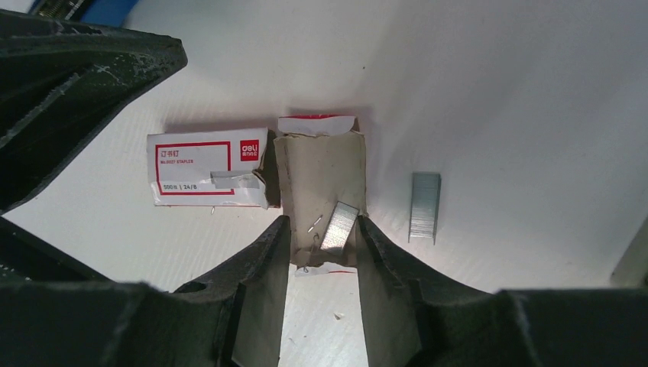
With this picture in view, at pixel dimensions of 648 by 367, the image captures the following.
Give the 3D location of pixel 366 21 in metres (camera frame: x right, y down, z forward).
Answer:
(0.017, -0.069, 0.139)

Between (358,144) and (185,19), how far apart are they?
4.04 inches

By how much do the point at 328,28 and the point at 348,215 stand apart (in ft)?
0.280

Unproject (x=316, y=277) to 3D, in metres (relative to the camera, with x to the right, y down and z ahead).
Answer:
(-0.006, 0.053, 0.186)

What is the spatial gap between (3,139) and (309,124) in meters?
0.104

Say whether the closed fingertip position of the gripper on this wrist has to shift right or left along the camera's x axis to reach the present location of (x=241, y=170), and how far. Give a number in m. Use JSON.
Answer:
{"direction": "left", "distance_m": 0.039}

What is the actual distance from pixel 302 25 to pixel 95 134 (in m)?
0.094

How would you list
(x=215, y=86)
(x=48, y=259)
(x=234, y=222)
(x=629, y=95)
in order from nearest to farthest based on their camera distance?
1. (x=629, y=95)
2. (x=215, y=86)
3. (x=234, y=222)
4. (x=48, y=259)

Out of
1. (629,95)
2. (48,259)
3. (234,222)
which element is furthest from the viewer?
(48,259)

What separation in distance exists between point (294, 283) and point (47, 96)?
0.142m

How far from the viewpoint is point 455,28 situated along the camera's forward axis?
0.436 feet

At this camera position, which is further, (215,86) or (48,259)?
(48,259)

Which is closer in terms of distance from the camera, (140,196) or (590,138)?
(590,138)

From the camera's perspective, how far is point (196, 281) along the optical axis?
0.254 feet

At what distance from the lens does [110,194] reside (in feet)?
0.659

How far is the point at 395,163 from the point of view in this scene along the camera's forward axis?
0.510ft

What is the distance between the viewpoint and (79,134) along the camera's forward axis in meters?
0.112

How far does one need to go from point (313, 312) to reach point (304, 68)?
13.7 centimetres

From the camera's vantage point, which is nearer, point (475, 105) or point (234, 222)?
point (475, 105)

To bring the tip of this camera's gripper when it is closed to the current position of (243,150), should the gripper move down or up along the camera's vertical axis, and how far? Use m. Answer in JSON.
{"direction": "up", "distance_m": 0.033}

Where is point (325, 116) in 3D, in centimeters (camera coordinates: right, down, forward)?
(-0.1, -3.1, 15.1)

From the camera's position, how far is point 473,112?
0.141m

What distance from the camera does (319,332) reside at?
199mm

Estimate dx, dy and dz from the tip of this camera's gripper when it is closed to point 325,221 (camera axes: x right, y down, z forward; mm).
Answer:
(1, 1, 13)

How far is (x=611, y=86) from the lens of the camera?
0.127 m

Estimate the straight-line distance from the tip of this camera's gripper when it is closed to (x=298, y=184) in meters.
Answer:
0.023

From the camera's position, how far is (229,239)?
191 mm
